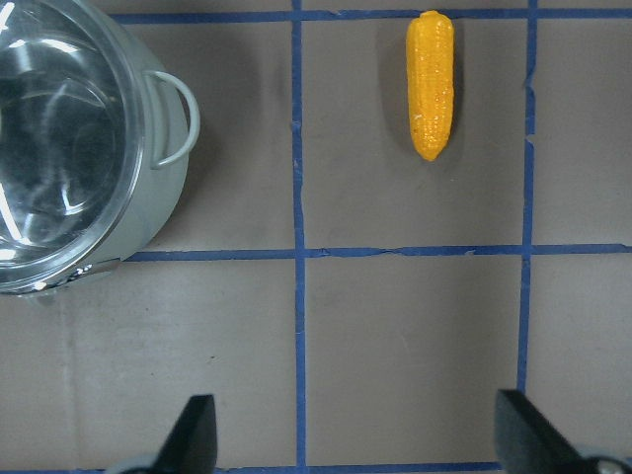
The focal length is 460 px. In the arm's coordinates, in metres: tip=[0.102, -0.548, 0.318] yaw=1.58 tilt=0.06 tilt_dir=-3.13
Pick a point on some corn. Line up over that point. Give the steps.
Corn: pixel (431, 32)
Going straight down, the gripper lands at: (331, 283)
Gap right in the picture ≈ 0.094 m
Gap up in the picture ≈ 0.238 m
Picture right, in the arm's axes = (cos(yaw), sin(yaw)) = (cos(1.58), sin(1.58)) = (-0.009, 1.000)
Picture up, in the arm's axes = (-sin(yaw), cos(yaw)) = (-1.000, -0.009)
Move = gap right × picture right + gap up × picture up = 0.094 × (-0.009, 1.000) + 0.238 × (-1.000, -0.009) = (-0.239, 0.092) m
Goal = tip + move = (0.102, -0.548) + (-0.239, 0.092) = (-0.137, -0.456) m
Length of the move = √((-0.239)² + 0.092²) = 0.256 m
Lined up already (within 0.02 m)? 0.256 ≥ 0.02, so no
